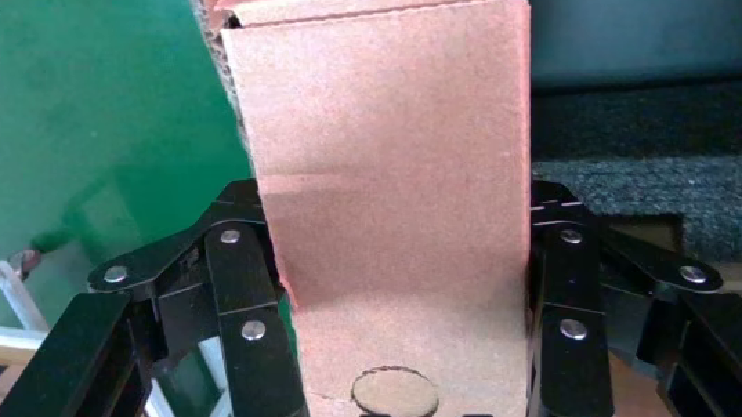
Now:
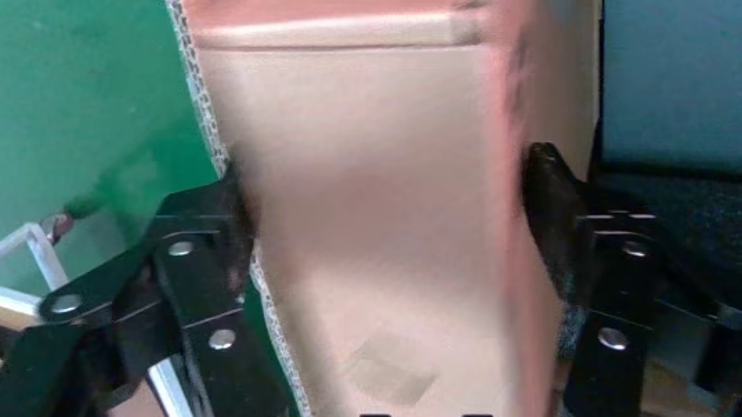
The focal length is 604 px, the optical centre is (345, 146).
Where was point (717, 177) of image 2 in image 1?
[596, 89]
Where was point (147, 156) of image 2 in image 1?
[109, 186]
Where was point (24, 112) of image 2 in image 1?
out of view
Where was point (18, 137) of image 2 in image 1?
out of view
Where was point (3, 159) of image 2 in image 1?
out of view
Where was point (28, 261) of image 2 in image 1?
out of view
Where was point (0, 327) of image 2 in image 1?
out of view
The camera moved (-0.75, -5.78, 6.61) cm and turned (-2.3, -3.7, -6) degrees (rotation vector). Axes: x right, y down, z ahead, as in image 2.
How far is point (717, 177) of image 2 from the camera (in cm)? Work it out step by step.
In image 1: (596, 89)
Lens distortion: small
Corrected for the turn = (596, 89) rotated by (2.3, 3.7, 6) degrees = (650, 92)
Shift in y = 92 − 177 = -85 px
Pixels from centre = 92 − 146 = -54 px
Depth = (focal length × move down − pixels from centre × move ahead) ÷ shift = (604 × (-5.78) − (-54) × 6.61) ÷ (-85) = (-3491.12 − (-356.94)) ÷ (-85) = -3134.18 ÷ (-85) = 36.9 cm
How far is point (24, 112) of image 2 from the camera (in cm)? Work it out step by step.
In image 1: out of view, so can't triangulate
Depth by eye ≈ 162.3 cm
